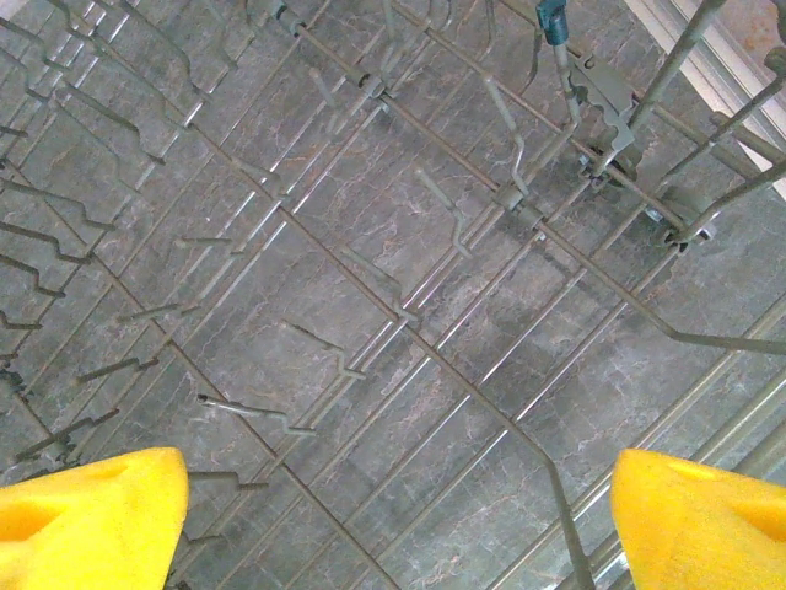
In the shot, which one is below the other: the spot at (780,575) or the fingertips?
The spot at (780,575) appears below the fingertips in the shot.
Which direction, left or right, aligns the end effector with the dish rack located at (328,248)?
Easy: left.
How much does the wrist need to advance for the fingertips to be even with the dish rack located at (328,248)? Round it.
About 0.23 m along the axis.
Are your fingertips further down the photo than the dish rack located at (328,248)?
Yes.
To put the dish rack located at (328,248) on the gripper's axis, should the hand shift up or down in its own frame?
Shift down.
